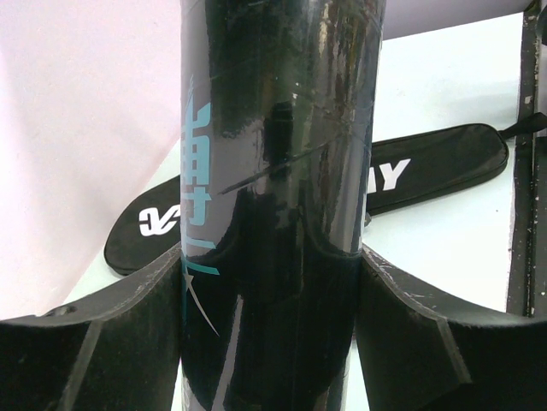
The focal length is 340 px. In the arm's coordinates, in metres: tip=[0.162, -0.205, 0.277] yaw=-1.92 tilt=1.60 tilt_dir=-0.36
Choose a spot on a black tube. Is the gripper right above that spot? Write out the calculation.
Black tube: at (279, 72)
Where the gripper would land: (272, 247)
Gap right in the image ≈ 0.036 m
Gap up in the image ≈ 0.003 m
Image right, in the arm's axes = (cos(yaw), sin(yaw)) = (cos(-1.92), sin(-1.92)) = (-0.342, -0.940)
Image up, in the arm's axes = (-sin(yaw), cos(yaw)) = (0.940, -0.342)
Move = gap right * image right + gap up * image up = 0.036 * (-0.342, -0.940) + 0.003 * (0.940, -0.342) = (-0.009, -0.035) m
Goal = tip + move = (0.162, -0.205) + (-0.009, -0.035) = (0.153, -0.240) m
Length of the move = sqrt((-0.009)^2 + (-0.035)^2) = 0.036 m
Lined up (within 0.02 m)? 0.036 >= 0.02, so no
